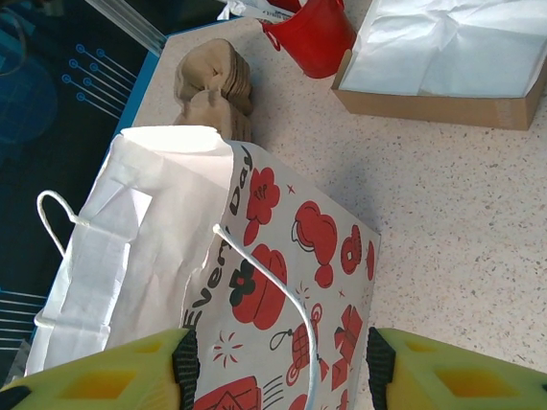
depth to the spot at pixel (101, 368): 0.071 m.
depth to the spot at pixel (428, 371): 0.067 m.
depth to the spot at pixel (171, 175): 0.320 m.
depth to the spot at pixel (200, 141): 0.240 m.
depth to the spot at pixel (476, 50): 0.376 m.
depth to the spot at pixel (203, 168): 0.316 m.
